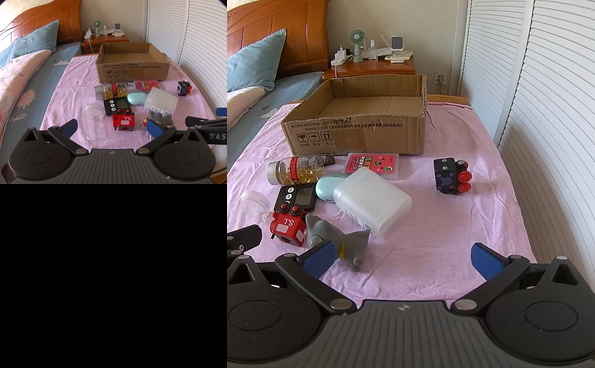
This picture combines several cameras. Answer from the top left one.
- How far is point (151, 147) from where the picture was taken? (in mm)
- It's roughly 61 millimetres from the lens.
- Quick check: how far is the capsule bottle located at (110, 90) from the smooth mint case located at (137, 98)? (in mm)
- The distance is about 75 millimetres.
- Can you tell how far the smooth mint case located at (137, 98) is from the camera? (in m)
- Its depth is about 0.288 metres.
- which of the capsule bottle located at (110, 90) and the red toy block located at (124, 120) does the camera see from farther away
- It's the capsule bottle.
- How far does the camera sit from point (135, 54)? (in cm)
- Estimated at 51.0 centimetres.
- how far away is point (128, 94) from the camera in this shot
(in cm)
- The camera is 30.2 centimetres from point (128, 94).
